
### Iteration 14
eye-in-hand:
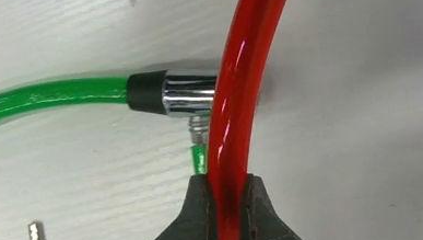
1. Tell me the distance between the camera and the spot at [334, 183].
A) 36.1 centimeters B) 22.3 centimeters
B
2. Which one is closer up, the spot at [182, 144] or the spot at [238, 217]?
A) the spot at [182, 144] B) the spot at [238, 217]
B
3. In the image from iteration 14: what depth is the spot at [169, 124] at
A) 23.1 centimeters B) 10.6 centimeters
A

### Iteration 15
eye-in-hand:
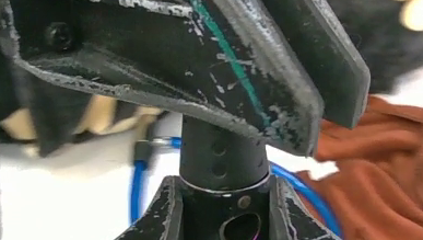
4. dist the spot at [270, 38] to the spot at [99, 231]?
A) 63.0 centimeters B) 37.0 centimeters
B

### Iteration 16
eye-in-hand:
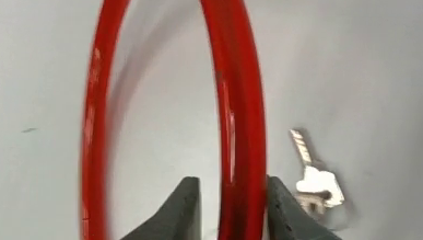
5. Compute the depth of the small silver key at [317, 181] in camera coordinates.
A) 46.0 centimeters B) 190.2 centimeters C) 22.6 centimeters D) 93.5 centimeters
C
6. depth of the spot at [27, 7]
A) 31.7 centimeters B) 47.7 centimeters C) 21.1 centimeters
A
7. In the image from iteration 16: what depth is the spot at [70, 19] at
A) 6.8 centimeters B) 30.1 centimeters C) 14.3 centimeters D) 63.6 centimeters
B
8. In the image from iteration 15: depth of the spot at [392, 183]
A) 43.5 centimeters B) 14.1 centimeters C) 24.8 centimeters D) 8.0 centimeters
A

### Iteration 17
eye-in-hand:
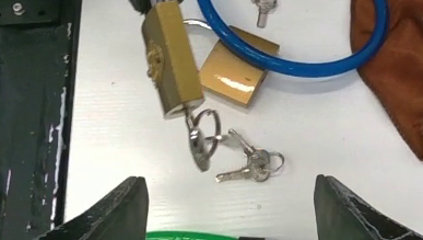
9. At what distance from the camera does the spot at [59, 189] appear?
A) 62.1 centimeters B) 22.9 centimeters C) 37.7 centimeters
C
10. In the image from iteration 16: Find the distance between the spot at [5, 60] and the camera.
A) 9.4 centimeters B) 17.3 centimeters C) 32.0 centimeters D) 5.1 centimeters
C
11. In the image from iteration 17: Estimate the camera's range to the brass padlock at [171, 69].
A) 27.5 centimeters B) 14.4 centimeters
B
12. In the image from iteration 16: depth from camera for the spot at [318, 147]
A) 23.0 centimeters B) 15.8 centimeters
A
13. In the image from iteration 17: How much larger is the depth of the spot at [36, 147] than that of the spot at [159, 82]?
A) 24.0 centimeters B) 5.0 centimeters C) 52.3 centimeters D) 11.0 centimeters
A
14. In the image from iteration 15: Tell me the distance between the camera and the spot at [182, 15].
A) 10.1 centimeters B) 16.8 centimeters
A
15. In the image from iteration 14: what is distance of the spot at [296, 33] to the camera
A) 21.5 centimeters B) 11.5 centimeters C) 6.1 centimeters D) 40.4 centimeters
A
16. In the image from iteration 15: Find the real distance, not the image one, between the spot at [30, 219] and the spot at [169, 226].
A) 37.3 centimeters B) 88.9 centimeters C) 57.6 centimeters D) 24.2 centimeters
A
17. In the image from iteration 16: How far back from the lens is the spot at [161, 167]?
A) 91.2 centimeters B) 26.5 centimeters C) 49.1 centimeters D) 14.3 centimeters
B
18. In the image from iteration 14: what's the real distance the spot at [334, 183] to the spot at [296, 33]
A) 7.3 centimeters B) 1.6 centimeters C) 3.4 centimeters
A
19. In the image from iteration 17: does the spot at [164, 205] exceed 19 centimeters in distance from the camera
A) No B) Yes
B
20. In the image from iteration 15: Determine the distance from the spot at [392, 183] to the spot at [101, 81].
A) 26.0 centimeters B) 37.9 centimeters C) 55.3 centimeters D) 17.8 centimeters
B
